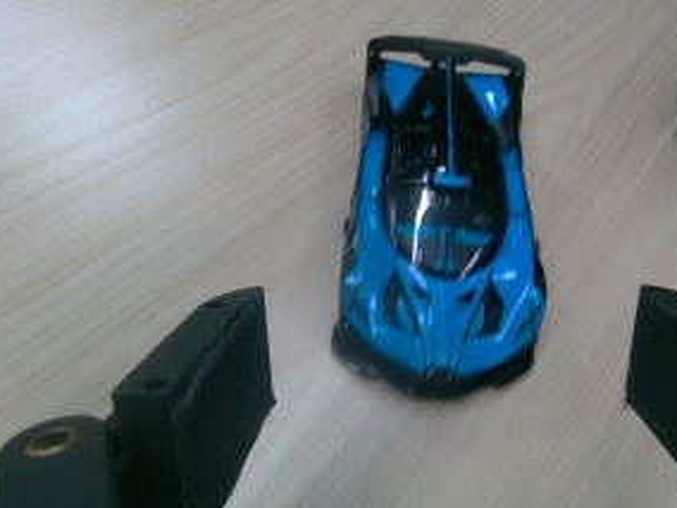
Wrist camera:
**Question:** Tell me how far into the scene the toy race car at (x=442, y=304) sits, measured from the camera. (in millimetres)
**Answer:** Depth: 159 millimetres.

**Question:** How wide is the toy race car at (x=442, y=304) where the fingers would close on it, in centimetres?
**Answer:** About 6.2 centimetres, judging by the image.

